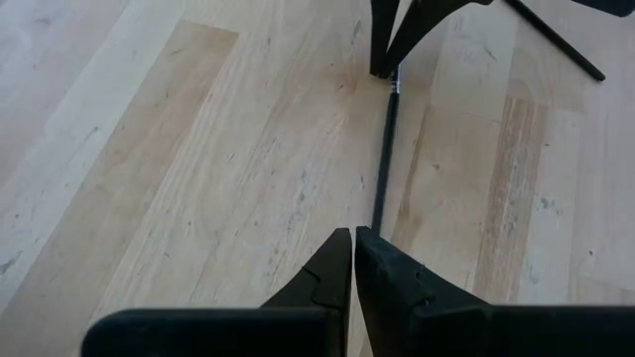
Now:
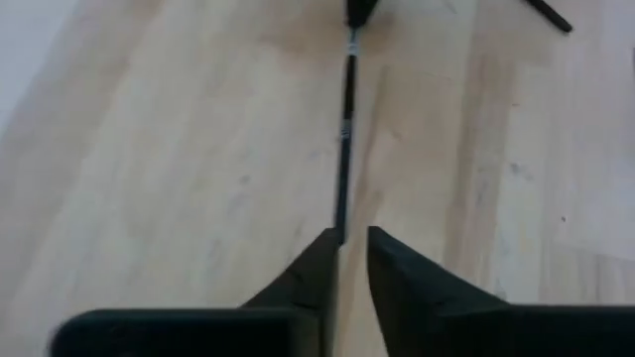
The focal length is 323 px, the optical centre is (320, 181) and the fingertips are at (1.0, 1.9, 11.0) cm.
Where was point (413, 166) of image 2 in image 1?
[450, 195]
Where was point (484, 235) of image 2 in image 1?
[514, 262]
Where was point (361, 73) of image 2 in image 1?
[402, 109]
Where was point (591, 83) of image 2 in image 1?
[623, 129]
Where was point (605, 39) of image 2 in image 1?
out of view
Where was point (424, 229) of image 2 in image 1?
[457, 253]
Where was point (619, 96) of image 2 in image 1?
out of view
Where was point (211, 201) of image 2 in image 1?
[271, 215]
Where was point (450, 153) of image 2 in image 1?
[485, 185]
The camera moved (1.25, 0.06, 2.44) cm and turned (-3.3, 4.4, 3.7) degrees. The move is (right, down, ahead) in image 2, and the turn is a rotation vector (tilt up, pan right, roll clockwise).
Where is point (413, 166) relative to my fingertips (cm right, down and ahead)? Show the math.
Match in image 1: (450, 195)
Lens distortion: small
With the camera's turn undone = (450, 195) rotated by (3.3, -4.4, -3.7) degrees = (422, 169)
Disparity in x = 422 - 413 = 9 px, too small to triangulate
Depth ≈ 16.5 cm
Right of the camera = (x - centre x) · depth / focal length = (413 - 320) · 16.5 / 323 = 4.8 cm
Down from the camera = (y - centre y) · depth / focal length = (166 - 181) · 16.5 / 323 = -0.8 cm
Offset = (right, down, depth) - fingertips = (4.8, -0.8, 16.5) - (1.0, 1.9, 11.0) = (3.8, -2.7, 5.5) cm
Would closing now pinch that exact spot? no
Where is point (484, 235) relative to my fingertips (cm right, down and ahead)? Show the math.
Match in image 1: (514, 262)
Lens distortion: small
With the camera's turn undone = (514, 262) rotated by (3.3, -4.4, -3.7) degrees = (484, 228)
Disparity in y = 228 - 235 = -7 px, too small to triangulate
Depth ≈ 15.5 cm
Right of the camera = (x - centre x) · depth / focal length = (484 - 320) · 15.5 / 323 = 7.9 cm
Down from the camera = (y - centre y) · depth / focal length = (235 - 181) · 15.5 / 323 = 2.6 cm
Offset = (right, down, depth) - fingertips = (7.9, 2.6, 15.5) - (1.0, 1.9, 11.0) = (6.9, 0.7, 4.5) cm
Would closing now pinch that exact spot? no
